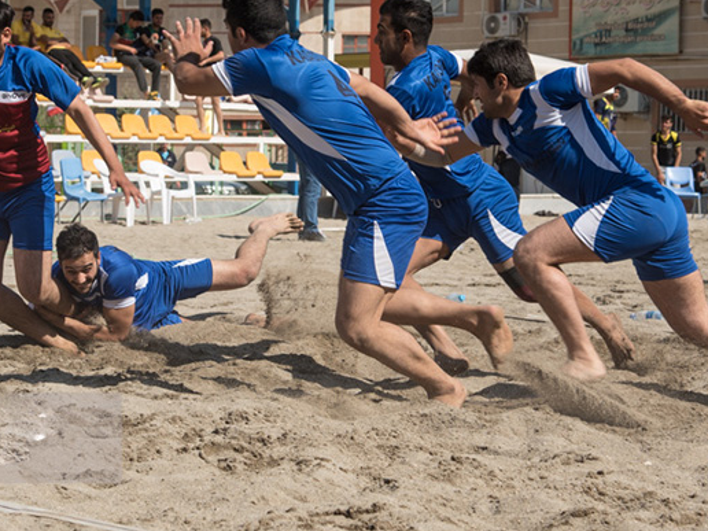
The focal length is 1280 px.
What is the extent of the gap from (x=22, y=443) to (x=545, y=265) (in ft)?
7.59

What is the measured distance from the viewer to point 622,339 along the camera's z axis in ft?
21.1

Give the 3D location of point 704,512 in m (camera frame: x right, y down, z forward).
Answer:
(1.03, 0.73, 3.85)

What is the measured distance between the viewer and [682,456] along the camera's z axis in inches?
180

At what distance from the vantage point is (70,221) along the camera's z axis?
54.4ft

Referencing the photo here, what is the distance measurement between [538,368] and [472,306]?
53 cm

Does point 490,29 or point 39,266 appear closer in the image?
point 39,266

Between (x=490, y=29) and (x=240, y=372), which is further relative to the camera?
(x=490, y=29)

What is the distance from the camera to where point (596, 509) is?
3862 millimetres

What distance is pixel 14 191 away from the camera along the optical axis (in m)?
6.26

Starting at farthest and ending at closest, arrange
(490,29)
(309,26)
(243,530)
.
(309,26) → (490,29) → (243,530)

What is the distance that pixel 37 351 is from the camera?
251 inches

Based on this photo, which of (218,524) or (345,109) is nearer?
(218,524)

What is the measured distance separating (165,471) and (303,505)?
58 cm

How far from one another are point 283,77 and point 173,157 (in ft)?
53.4

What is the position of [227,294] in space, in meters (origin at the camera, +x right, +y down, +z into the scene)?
(-0.93, 0.21, 9.33)

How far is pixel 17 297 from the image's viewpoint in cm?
652

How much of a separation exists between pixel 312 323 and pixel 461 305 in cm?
153

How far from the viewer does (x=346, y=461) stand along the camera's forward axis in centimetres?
434

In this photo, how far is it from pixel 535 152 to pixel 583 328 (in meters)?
0.80

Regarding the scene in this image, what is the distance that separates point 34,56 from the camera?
20.1 ft

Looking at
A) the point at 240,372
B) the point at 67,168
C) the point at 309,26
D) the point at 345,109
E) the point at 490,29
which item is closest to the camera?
the point at 345,109

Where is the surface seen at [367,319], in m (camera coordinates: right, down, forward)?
(0.05, 0.21, 5.15)
